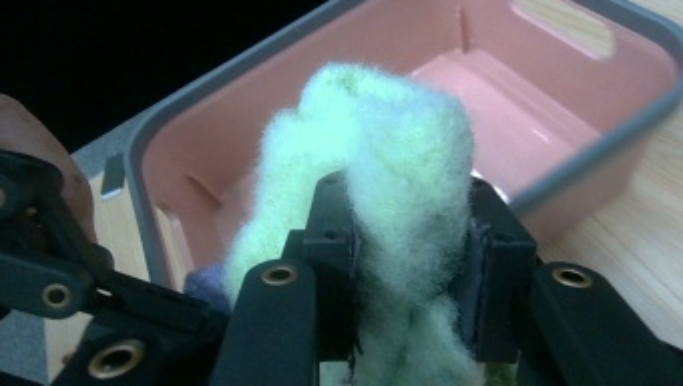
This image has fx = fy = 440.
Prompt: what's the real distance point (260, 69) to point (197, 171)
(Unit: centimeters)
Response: Straight line: 8.5 centimeters.

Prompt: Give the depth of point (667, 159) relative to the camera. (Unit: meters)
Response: Maybe 0.250 meters.

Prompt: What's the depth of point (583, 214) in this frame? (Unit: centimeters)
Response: It's 23.7 centimeters away.

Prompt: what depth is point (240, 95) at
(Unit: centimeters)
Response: About 29.8 centimeters from the camera.

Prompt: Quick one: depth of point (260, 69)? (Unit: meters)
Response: The camera is 0.293 meters from point (260, 69).

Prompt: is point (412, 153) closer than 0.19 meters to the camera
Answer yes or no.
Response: yes

